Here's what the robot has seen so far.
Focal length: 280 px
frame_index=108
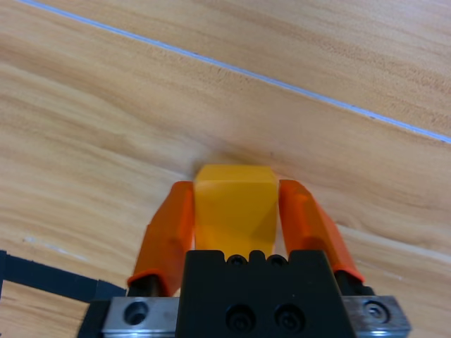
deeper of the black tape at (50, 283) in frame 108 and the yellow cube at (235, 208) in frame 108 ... the black tape
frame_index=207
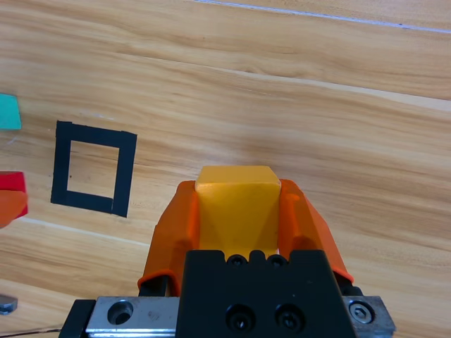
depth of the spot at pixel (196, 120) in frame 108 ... 15.8 cm
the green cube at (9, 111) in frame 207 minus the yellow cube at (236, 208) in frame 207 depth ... 18.6 cm
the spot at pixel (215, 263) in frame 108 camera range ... 7.9 cm
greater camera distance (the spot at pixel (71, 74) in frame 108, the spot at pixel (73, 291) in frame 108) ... the spot at pixel (73, 291) in frame 108
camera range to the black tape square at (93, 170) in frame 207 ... 33.4 cm
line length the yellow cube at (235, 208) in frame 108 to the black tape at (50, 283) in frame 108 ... 14.5 cm
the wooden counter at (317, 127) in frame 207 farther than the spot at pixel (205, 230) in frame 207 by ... 16.0 cm
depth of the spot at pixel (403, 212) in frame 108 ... 16.6 cm
